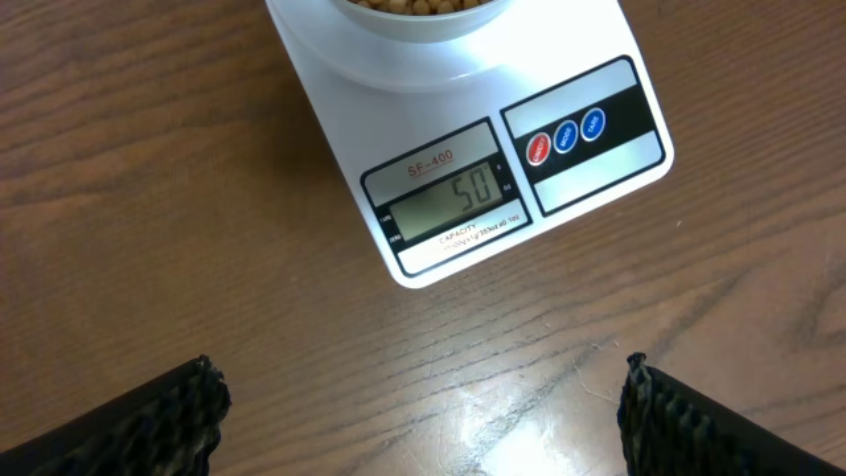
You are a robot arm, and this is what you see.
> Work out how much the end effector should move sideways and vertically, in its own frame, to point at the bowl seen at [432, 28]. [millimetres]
3 millimetres right, 72 millimetres up
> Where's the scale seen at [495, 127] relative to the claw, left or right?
Right
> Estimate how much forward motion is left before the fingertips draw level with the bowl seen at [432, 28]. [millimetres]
97 millimetres
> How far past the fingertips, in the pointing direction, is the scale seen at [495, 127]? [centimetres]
13.4 centimetres
